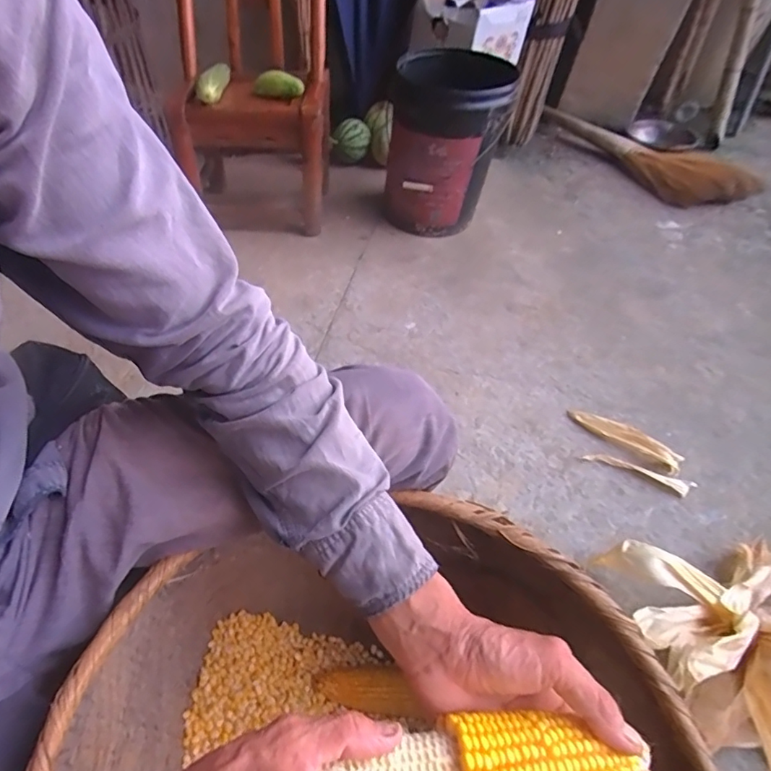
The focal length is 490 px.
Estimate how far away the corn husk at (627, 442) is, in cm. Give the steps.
Edge pixels: (569, 410), (680, 467)
True span ≈ 24.6 cm
Span in the image = √((680 − 569)² + (467 − 410)²) = 125 px
Distance = focal length × true span / span in the image = 490 × 24.6 / 125 = 96.4 cm
